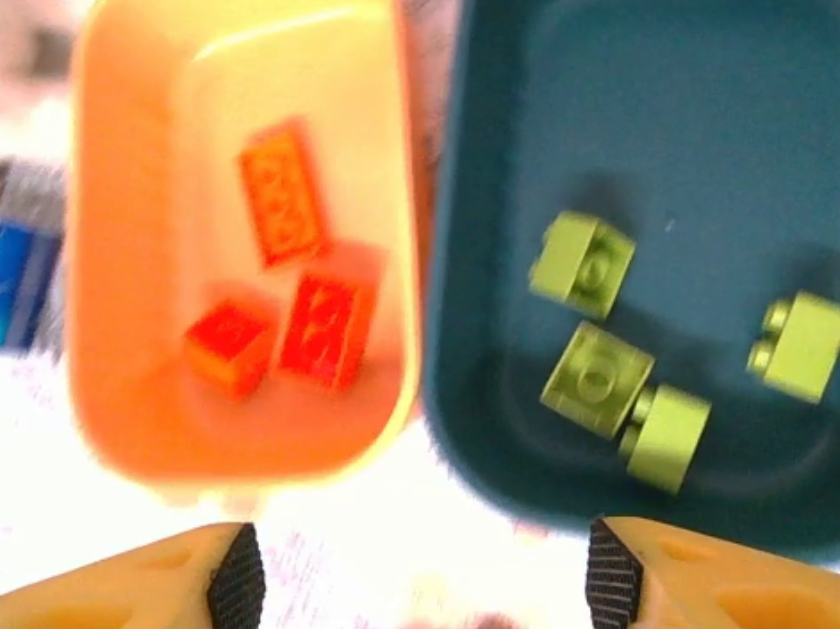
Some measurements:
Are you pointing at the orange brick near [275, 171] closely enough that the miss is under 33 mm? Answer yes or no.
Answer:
no
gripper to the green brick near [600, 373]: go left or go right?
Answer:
right
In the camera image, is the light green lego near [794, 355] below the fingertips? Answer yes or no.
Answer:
no
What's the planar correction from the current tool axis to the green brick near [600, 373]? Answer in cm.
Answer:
right: 7.2, then down: 7.4
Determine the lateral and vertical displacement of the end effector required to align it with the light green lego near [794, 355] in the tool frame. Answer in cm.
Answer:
right: 13.2, then down: 5.2
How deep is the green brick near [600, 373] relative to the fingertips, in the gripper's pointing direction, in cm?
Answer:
16.3
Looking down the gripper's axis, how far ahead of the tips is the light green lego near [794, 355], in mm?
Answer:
139
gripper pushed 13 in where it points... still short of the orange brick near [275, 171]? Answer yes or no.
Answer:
no
